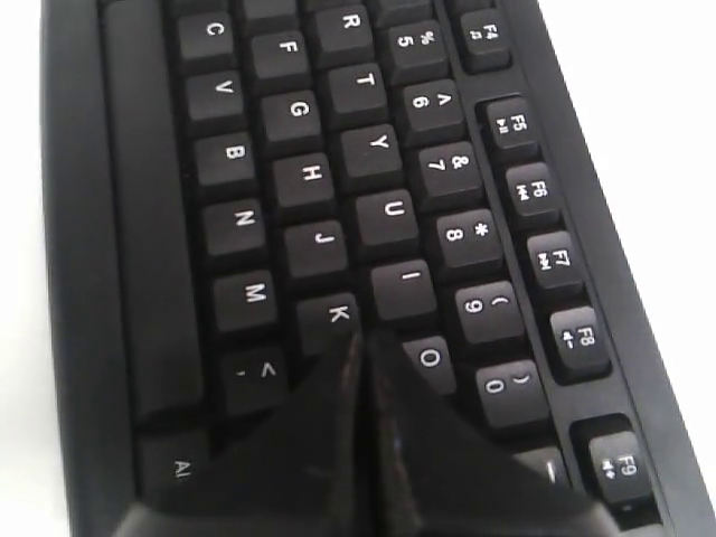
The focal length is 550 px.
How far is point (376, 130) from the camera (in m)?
0.15
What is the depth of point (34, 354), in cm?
14.5
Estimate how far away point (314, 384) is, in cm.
9.0
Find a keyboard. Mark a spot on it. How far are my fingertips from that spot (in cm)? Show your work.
Where the fingertips would meet: pixel (364, 400), depth: about 12.0 cm
Keyboard: pixel (281, 190), depth: about 14.1 cm
Forward = object depth - fingertip depth = 14.1 - 12.0 = 2.1 cm
Right of the fingertips: about -2.1 cm
Down from the fingertips: about -4.8 cm
Straight-line distance = sqrt(forward^2 + right^2 + down^2) = sqrt(2.1^2 + (-2.1)^2 + (-4.8)^2) = 5.6 cm
